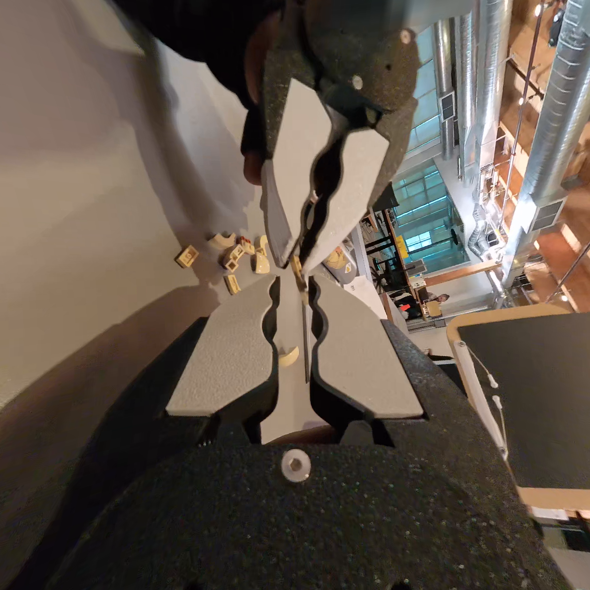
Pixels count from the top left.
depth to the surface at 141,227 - 144 millimetres.
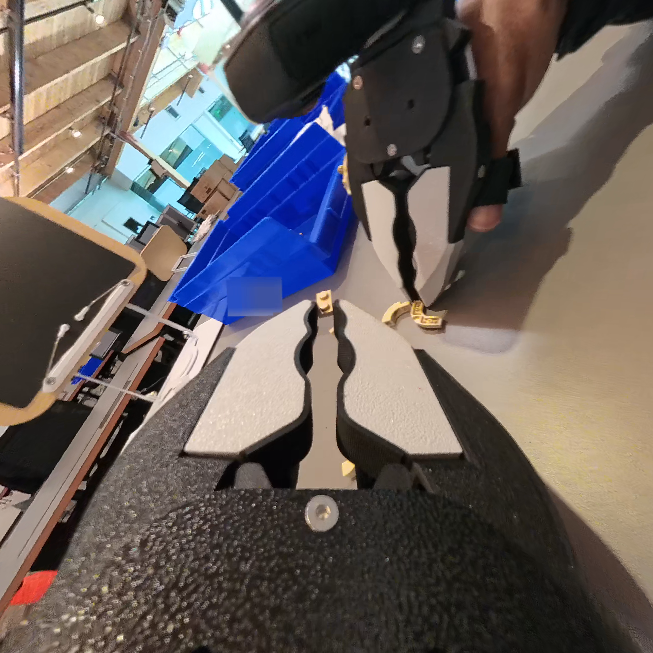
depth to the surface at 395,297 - 236 millimetres.
